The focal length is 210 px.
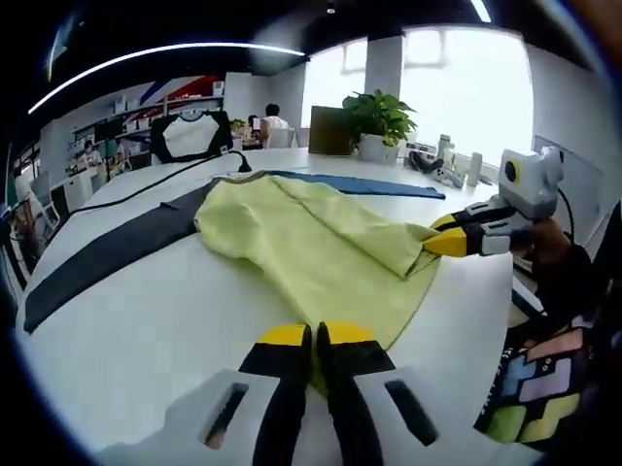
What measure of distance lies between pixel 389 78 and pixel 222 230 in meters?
3.038

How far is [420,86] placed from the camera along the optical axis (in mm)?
1879

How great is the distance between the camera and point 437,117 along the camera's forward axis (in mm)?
1875

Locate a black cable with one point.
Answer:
(148,187)

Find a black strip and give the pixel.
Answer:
(102, 257)

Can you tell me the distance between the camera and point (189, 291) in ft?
0.438

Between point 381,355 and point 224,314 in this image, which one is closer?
point 381,355

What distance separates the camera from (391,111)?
75.6 cm

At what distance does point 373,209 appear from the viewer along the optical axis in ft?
1.062

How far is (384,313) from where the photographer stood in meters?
0.132

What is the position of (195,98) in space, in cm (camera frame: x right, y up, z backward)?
(-281.6, 304.3, -334.0)

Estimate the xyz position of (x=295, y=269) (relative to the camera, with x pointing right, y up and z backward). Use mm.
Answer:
(-19, -32, -168)

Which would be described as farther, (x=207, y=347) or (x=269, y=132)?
(x=269, y=132)

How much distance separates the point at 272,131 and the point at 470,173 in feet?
8.052

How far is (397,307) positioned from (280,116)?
5.373m

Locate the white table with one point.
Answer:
(126, 330)

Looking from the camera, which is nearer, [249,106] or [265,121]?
[265,121]

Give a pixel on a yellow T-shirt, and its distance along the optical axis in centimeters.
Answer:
(301, 243), 20.8 centimeters

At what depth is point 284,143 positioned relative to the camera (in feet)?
8.898

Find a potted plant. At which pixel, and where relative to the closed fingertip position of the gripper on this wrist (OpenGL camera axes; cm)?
[377, 116], offset (26.7, 55.6, -65.8)

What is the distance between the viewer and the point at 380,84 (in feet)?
7.451

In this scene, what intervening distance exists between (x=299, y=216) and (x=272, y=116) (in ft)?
9.619
